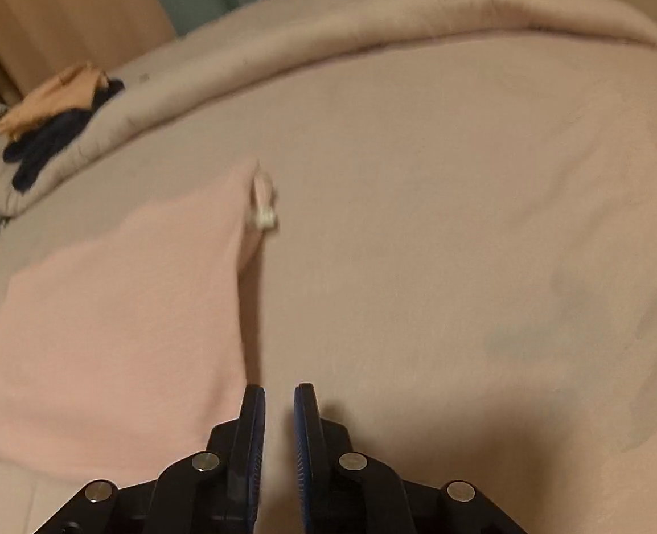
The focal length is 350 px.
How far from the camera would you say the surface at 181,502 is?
About 5.3 centimeters.
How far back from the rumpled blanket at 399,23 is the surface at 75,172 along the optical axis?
About 17.4 centimeters.
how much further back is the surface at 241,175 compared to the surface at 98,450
About 10.1 centimeters.
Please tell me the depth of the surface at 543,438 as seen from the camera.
About 9.5 centimeters.
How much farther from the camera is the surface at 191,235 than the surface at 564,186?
About 5.2 centimeters.
